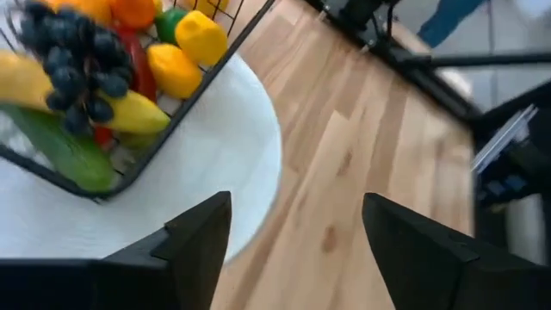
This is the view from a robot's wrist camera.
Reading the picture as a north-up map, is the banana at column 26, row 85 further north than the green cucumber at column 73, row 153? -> yes
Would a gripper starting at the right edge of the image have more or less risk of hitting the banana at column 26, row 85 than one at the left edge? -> less
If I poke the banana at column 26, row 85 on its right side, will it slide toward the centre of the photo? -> no
